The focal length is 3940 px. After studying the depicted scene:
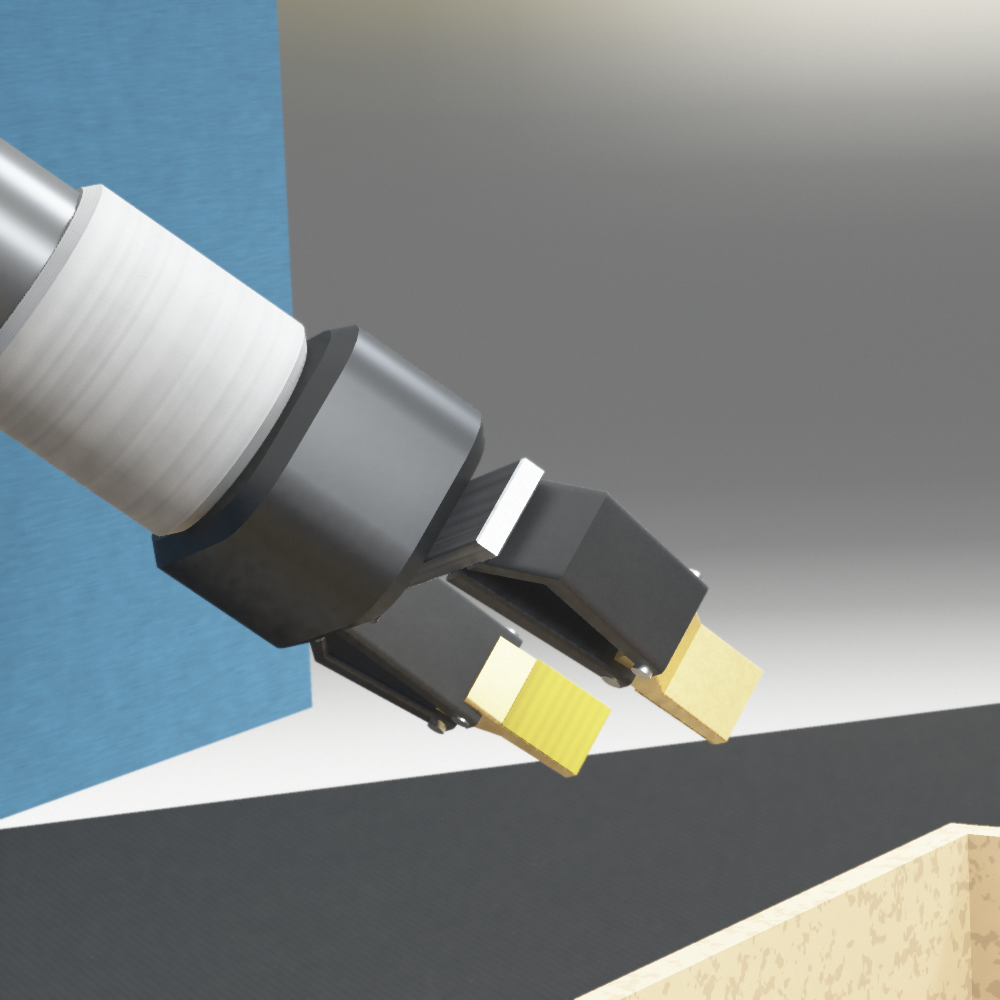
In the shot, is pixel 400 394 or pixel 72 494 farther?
pixel 72 494

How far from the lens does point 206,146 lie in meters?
5.807

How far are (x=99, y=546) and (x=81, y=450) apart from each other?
477.5cm

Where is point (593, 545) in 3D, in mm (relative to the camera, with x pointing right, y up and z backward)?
(19, -9, -815)

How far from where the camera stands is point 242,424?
83.5 cm

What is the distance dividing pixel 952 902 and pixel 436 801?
4.531m

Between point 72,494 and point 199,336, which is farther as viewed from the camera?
point 72,494

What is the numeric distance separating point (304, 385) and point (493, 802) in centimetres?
455.1

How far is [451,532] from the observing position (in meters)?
0.836

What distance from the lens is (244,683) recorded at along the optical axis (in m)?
5.940

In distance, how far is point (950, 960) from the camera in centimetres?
87.5

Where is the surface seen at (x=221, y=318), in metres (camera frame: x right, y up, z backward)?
(-0.059, 0.039, -0.838)

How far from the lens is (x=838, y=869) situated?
4891 millimetres

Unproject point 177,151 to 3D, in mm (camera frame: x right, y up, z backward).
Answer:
(-470, 508, -5739)

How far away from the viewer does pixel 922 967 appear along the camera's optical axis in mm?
863

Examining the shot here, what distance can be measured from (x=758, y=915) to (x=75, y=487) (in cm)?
476.3

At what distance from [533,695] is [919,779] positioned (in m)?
4.523

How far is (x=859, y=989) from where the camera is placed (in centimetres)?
83.8

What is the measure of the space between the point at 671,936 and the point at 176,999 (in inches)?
23.40

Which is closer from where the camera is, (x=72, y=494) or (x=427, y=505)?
(x=427, y=505)

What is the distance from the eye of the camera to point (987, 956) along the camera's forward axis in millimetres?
882
